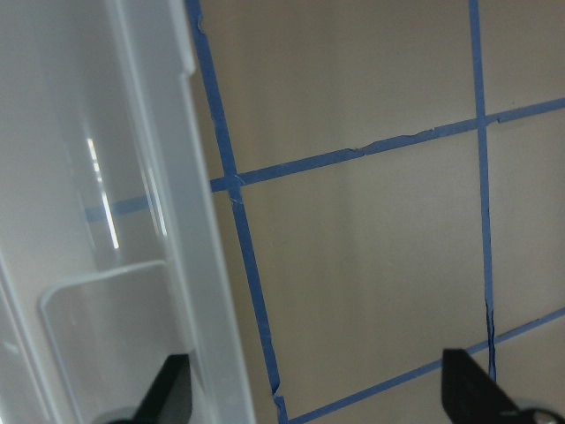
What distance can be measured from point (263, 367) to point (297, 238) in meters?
0.122

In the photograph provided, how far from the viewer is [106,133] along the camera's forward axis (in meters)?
0.288

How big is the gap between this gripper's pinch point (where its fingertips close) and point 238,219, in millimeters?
185

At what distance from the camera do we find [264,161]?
0.327m

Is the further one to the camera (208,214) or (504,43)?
(504,43)

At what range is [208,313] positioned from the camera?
0.341m

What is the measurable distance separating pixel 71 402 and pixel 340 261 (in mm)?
247

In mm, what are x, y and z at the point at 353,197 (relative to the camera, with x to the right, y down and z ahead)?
(60, -13, 358)

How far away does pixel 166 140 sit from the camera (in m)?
0.301

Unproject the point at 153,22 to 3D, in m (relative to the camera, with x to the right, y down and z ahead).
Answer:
(-0.090, -0.130, 0.281)

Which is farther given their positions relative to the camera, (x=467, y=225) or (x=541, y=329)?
(x=541, y=329)

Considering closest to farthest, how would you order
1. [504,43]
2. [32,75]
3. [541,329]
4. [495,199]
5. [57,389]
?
[32,75], [57,389], [504,43], [495,199], [541,329]

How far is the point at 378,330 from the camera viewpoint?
0.399 meters

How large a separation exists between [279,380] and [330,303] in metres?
0.085

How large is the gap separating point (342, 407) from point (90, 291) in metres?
0.262

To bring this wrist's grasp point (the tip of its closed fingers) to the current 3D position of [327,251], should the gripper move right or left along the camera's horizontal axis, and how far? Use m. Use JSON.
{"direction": "right", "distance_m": 0.026}

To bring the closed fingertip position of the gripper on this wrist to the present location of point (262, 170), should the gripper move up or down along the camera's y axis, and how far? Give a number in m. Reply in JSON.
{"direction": "up", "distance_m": 0.091}

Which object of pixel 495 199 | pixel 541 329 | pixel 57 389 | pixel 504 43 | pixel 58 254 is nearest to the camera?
pixel 58 254

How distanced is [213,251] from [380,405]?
246 millimetres

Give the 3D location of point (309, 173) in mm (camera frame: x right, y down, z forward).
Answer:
(21, -32, 341)

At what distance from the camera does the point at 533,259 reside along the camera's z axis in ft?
1.449

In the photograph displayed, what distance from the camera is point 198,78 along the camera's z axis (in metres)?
0.298

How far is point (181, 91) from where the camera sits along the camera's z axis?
0.297m

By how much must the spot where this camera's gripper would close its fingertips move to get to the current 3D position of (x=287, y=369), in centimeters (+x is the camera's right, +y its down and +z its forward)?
(-0.9, 8.7, 21.7)

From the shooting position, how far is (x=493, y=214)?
41.0cm

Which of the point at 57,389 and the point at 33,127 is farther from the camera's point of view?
the point at 57,389
